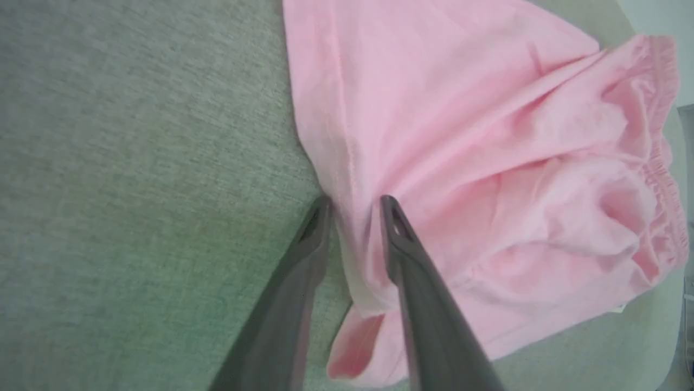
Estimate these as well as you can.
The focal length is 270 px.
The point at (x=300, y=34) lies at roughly 0.105 m from the camera.
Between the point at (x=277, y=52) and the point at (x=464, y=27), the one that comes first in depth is the point at (x=277, y=52).
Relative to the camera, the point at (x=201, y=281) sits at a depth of 0.095 m.
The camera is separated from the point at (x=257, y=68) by 0.096 m.
